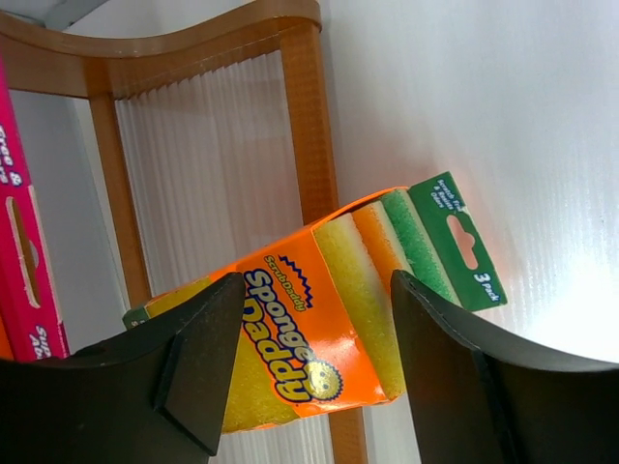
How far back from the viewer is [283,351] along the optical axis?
5.79 inches

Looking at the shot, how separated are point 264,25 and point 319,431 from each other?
0.784 feet

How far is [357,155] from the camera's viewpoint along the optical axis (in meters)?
0.213

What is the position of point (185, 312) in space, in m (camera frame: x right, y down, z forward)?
(-0.035, 0.021, 0.101)

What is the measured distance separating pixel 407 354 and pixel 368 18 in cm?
16.9

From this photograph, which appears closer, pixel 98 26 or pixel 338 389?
pixel 338 389

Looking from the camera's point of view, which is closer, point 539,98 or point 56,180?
point 539,98

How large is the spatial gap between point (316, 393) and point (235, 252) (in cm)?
12.5

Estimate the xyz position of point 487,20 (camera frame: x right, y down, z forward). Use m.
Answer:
(0.080, -0.098, 0.173)

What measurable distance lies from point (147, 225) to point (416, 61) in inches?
8.49

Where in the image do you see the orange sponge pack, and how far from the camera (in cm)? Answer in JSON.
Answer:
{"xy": [291, 338], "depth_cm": 14.5}

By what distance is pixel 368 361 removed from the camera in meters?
0.140

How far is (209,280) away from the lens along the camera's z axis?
0.150 meters

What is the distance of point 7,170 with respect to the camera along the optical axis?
0.088 meters

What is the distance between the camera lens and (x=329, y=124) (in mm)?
203

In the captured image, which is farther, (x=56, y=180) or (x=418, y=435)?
(x=56, y=180)

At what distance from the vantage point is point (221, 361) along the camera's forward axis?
11.7 centimetres

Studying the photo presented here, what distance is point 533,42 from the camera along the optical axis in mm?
166
